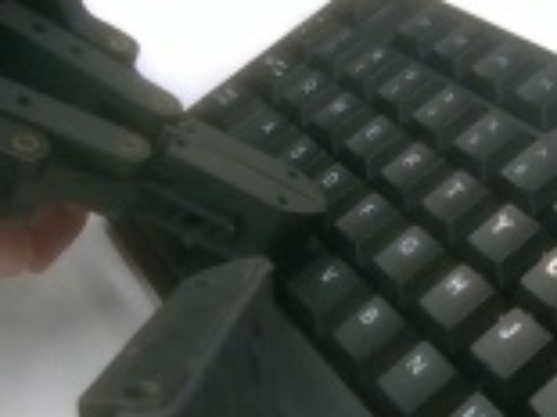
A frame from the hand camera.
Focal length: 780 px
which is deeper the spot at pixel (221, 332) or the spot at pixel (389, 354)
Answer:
The spot at pixel (389, 354).
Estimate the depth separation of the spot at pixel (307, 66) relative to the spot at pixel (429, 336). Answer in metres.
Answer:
0.090 m.
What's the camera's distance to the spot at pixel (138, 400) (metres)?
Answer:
0.070 m.
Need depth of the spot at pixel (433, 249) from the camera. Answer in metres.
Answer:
0.183 m.
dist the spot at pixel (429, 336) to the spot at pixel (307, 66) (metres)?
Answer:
0.120 m.
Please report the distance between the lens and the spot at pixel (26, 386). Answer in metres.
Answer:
0.245 m.
